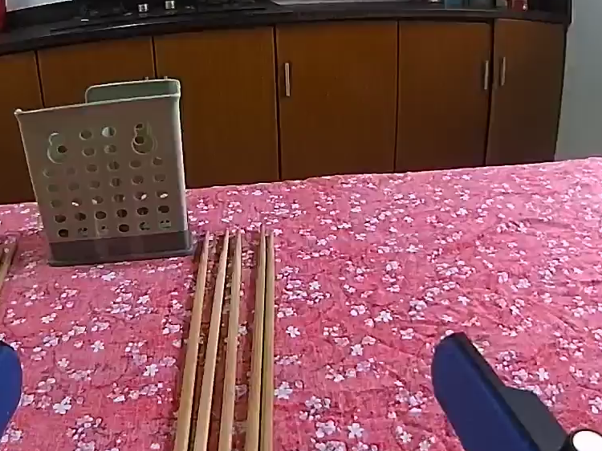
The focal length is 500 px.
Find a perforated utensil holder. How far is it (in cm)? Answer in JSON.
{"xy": [106, 161], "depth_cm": 38.7}
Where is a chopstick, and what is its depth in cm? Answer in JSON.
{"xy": [217, 299], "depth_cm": 35.7}
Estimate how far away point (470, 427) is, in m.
0.09
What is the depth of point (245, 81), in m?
1.53
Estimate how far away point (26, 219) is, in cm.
50.9
